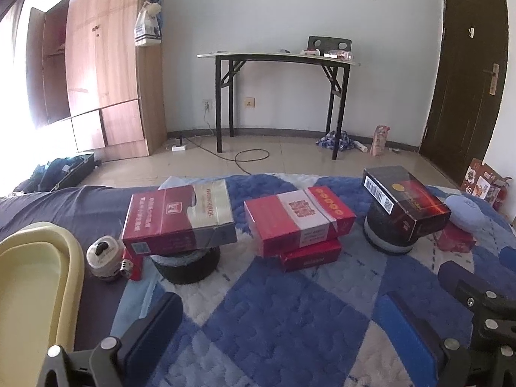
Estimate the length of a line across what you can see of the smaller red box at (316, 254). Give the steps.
Real size ≈ 6.0 cm
Edge pixels: (281, 264), (341, 248)
Size in the image = sqrt((341 - 281)^2 + (264 - 248)^2) = 62 px
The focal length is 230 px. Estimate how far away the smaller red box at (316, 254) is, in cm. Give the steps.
Depth = focal length * real size / size in the image = 230 * 6.0 / 62 = 22.3 cm
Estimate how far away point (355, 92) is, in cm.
167.6
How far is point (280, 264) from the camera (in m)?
0.222
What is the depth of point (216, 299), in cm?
19.2
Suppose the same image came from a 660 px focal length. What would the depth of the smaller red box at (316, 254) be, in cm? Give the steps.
Depth = focal length * real size / size in the image = 660 * 6.0 / 62 = 63.9 cm
